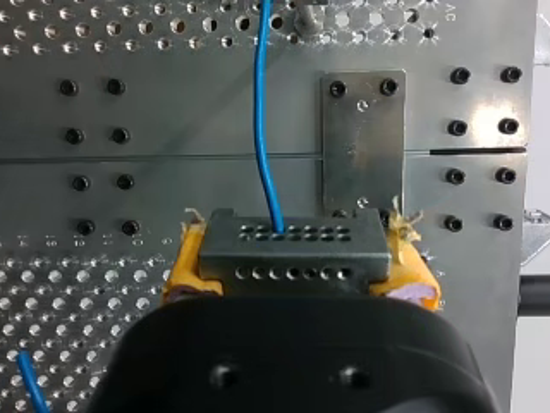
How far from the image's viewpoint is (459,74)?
31.1 centimetres

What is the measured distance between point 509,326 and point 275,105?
21.2 cm

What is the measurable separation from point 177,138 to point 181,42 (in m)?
0.06

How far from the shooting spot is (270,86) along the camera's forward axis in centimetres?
32.5

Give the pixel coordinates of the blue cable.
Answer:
[262, 110]

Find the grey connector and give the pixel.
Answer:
(291, 246)

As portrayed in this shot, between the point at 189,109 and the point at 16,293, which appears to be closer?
the point at 189,109

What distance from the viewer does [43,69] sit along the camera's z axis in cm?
33.9

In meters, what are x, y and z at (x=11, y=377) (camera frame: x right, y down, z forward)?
(-0.194, 0.126, 0.387)

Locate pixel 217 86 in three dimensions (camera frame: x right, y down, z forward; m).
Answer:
(-0.036, -0.075, 0.329)

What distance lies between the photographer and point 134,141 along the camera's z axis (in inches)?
13.45

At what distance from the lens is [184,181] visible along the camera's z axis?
34.3 centimetres

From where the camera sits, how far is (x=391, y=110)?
31.5cm

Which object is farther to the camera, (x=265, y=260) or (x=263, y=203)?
(x=263, y=203)

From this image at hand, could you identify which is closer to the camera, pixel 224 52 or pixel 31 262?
pixel 224 52

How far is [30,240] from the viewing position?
0.36 meters

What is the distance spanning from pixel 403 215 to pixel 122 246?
18.9cm

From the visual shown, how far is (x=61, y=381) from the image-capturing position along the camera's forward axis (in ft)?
1.26

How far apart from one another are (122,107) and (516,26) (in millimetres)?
245
